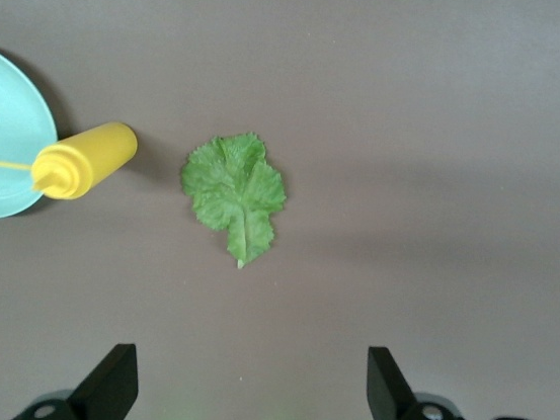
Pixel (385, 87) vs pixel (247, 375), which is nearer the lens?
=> Pixel (385, 87).
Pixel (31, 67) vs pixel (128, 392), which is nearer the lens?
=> Pixel (128, 392).
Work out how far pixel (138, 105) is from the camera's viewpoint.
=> 44.4 cm.
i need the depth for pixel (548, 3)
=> 41.9 cm.
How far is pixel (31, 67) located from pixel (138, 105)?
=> 11.8 cm.
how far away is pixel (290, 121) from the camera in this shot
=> 45.6 cm.
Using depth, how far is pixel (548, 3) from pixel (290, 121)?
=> 30.5 cm.
